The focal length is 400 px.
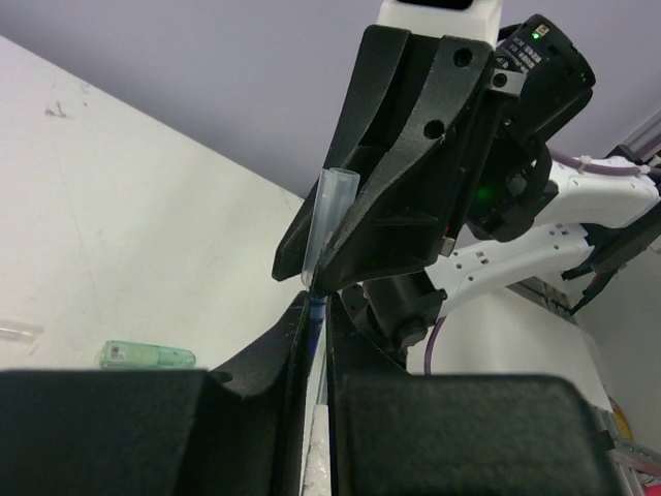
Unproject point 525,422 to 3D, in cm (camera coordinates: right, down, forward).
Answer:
(1.5, 1.4, 3.2)

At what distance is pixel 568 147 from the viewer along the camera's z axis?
62.6cm

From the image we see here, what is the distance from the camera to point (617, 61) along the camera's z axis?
54.4cm

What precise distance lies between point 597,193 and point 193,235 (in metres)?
0.453

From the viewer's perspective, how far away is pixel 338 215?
0.458 ft

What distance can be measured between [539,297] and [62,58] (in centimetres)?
102.3

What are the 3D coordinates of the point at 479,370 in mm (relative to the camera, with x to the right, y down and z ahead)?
(226, 188, 632)

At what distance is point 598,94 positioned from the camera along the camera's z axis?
22.59 inches

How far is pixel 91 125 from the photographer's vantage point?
548 mm

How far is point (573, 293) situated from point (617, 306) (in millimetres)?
1775

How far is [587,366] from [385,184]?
88.2cm

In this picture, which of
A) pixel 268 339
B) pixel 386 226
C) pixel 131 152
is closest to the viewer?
pixel 268 339

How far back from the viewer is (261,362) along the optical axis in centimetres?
8.7

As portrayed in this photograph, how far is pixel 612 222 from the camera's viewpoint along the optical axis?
41.2 cm

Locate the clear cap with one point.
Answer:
(331, 219)

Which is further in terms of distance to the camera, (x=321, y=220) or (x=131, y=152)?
(x=131, y=152)

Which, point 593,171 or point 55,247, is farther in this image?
point 55,247

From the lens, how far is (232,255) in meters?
0.532
